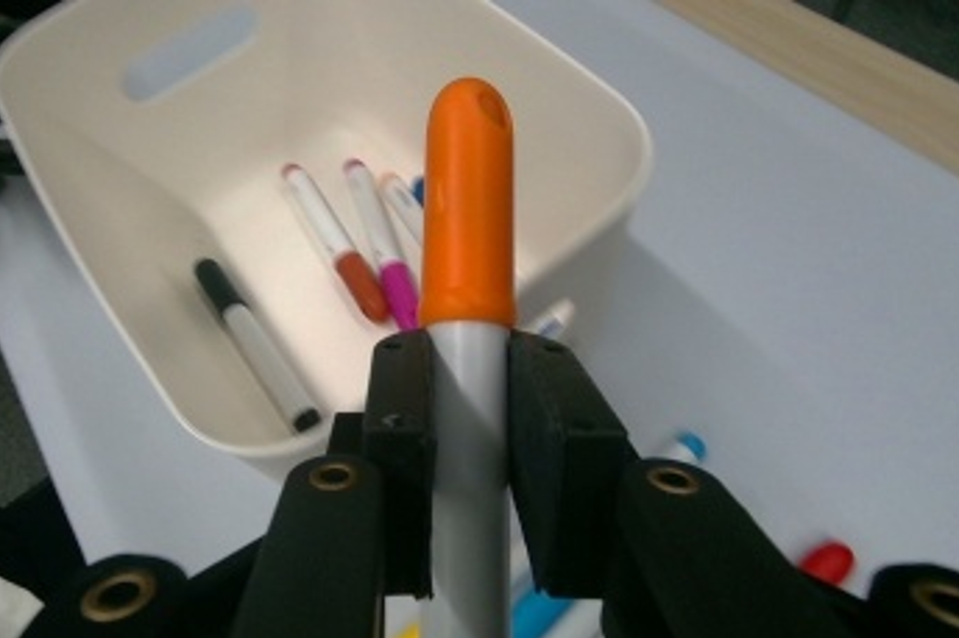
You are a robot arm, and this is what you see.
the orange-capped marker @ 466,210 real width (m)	0.016
